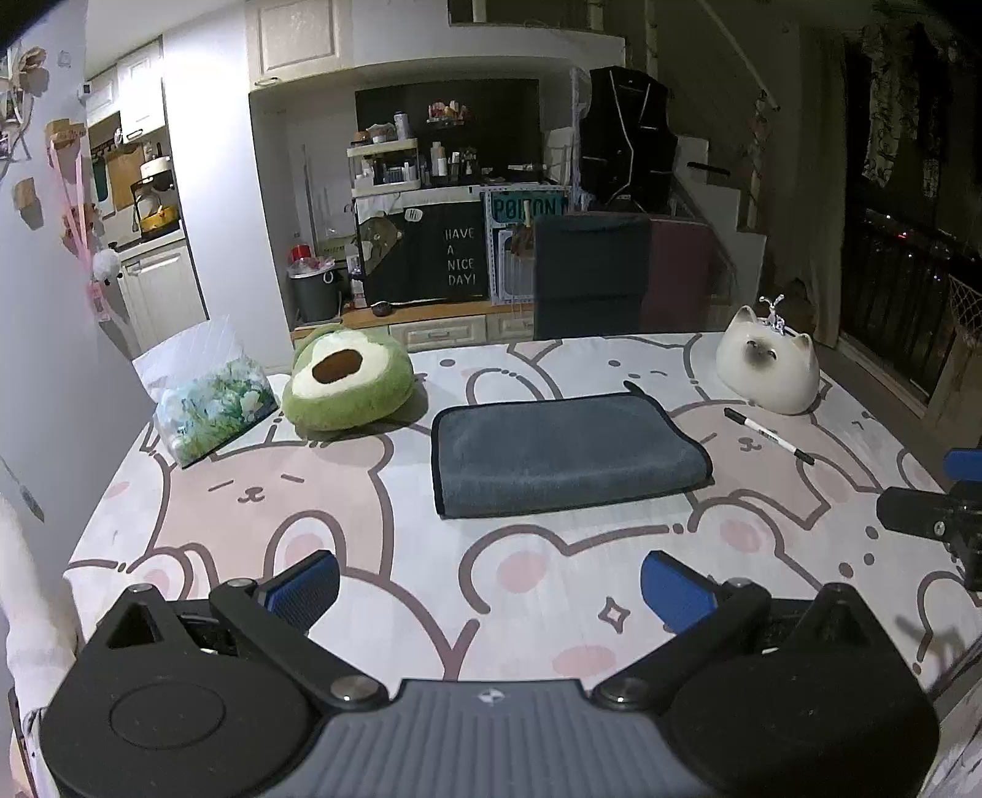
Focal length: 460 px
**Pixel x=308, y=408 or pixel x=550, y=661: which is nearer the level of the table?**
Pixel x=550, y=661.

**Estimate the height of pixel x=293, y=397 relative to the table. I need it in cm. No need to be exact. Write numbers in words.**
Six centimetres.

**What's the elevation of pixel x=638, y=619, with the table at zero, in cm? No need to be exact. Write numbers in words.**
Zero centimetres.

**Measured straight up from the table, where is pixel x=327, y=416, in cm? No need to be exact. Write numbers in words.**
Four centimetres.

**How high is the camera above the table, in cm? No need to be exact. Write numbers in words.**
Thirty-four centimetres.

